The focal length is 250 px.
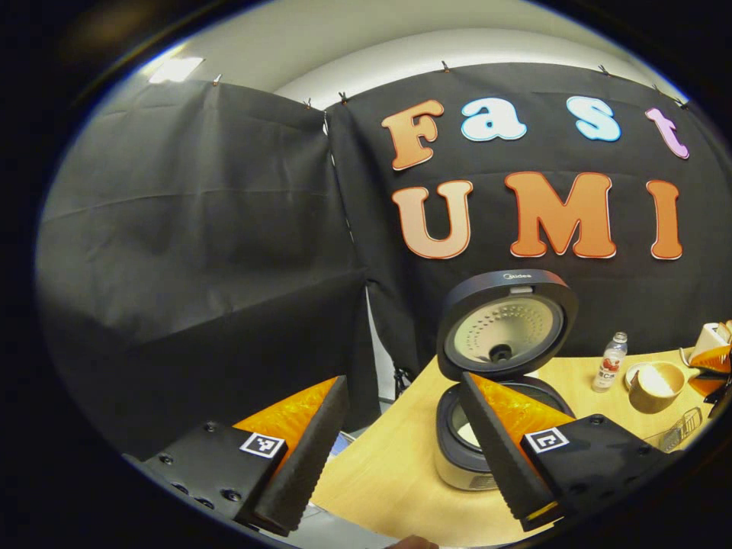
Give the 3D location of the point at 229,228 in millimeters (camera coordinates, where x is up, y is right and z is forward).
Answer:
(159, -421, 652)

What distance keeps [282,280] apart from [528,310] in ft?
2.409

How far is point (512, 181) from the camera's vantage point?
0.619 metres

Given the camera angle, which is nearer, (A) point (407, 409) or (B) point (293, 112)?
(A) point (407, 409)

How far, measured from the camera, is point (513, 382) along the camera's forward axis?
0.358 metres

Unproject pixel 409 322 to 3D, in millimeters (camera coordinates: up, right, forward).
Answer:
(-281, 224, 1221)

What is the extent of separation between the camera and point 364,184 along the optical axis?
1074 millimetres

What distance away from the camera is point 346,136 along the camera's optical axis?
1.059m

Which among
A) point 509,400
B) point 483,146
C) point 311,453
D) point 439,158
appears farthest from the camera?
point 439,158

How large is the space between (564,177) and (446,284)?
0.625 meters

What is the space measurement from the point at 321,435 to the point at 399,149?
3.513 feet

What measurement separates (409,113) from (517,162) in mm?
526

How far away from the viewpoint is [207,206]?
0.585 meters

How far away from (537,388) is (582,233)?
0.539 meters

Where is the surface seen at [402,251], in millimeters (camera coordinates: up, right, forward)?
(120, 162, 1085)

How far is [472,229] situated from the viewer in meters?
0.770

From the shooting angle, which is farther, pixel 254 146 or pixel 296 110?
pixel 296 110

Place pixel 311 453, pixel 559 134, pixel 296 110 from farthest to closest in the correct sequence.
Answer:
pixel 296 110 > pixel 559 134 > pixel 311 453

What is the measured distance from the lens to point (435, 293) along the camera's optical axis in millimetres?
961

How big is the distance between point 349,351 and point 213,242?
85.0cm

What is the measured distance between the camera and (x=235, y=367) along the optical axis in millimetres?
627

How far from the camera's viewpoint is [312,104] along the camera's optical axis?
106.5 cm

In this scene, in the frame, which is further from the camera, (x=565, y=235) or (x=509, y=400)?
(x=565, y=235)
